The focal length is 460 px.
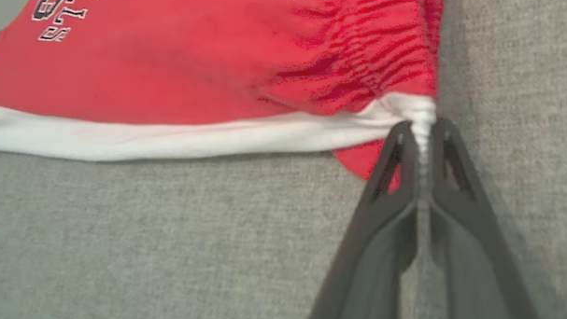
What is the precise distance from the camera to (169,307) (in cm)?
14.8

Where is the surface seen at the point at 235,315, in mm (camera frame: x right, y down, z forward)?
(-11, 39, 131)

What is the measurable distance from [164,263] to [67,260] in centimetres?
5.4

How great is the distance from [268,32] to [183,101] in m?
0.04

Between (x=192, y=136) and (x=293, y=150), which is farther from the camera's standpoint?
(x=192, y=136)

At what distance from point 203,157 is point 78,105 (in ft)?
0.25

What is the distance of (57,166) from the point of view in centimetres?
21.7

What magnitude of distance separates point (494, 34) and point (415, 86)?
2.4 centimetres

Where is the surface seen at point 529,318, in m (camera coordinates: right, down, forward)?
(0.031, 0.021, 0.057)

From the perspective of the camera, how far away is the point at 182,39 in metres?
0.16

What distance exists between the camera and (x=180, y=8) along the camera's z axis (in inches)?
6.99

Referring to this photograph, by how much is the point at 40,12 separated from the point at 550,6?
26.3 cm

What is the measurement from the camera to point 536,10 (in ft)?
0.32

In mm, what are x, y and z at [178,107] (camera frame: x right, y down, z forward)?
(-34, -18, 167)

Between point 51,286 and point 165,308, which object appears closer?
point 165,308

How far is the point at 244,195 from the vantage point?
0.14 m

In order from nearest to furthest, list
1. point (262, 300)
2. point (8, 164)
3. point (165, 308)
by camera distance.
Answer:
point (262, 300) → point (165, 308) → point (8, 164)

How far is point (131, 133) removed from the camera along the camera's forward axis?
0.18 metres

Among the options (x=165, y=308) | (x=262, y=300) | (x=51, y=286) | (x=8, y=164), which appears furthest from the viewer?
(x=8, y=164)

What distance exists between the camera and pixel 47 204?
0.21m

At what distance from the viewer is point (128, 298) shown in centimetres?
16.1

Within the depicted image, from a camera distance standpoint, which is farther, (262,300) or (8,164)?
(8,164)

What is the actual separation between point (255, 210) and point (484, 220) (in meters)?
0.07
